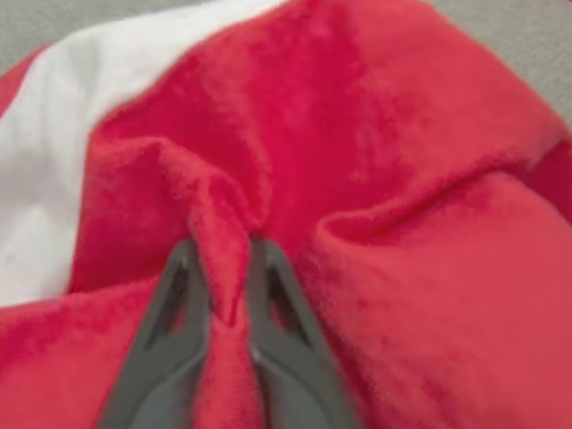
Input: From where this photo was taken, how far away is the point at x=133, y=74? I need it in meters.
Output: About 0.104 m
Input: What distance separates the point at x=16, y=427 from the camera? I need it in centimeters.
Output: About 9.3 cm
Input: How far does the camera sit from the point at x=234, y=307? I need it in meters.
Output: About 0.089 m
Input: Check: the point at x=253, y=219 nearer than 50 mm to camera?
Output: No
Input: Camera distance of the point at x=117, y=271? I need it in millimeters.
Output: About 107 mm
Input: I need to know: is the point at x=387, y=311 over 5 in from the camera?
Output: No
